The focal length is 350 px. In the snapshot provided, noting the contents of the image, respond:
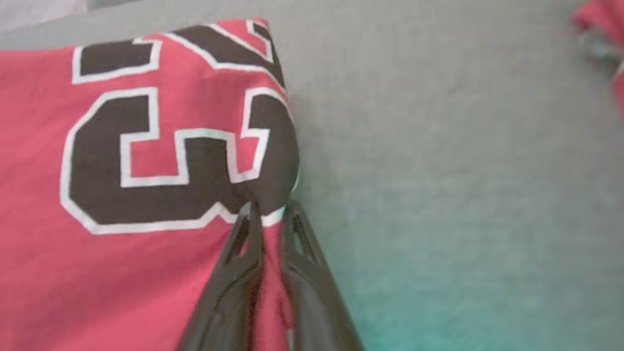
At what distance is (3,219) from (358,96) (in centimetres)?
13.4

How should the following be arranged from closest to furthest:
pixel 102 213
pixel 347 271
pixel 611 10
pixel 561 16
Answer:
pixel 102 213 → pixel 347 271 → pixel 611 10 → pixel 561 16

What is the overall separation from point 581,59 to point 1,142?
220 mm

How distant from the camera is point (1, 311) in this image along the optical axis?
0.079 meters

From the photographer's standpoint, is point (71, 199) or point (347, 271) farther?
point (347, 271)

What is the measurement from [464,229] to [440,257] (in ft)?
0.042

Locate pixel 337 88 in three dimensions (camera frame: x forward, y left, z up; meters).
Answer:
(0.158, -0.011, 0.038)

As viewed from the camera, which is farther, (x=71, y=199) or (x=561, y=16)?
(x=561, y=16)

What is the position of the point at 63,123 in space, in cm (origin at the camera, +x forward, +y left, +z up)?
(9.6, 7.5, 1.6)

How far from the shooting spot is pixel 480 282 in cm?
10.6

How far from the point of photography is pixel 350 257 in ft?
0.370

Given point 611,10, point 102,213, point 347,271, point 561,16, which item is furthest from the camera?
point 561,16

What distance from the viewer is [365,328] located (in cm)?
10.1

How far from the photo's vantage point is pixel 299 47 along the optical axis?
0.589 ft

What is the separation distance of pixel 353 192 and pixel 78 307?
0.091 m

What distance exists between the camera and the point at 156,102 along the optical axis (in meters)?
0.097

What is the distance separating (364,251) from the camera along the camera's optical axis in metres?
0.114

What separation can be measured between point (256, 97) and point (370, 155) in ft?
0.172

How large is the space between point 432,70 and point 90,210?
14.3cm

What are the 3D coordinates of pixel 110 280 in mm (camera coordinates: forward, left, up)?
(84, 52, -27)

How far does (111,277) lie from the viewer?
84 mm

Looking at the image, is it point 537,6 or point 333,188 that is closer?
point 333,188

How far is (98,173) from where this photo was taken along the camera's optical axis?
0.296 ft
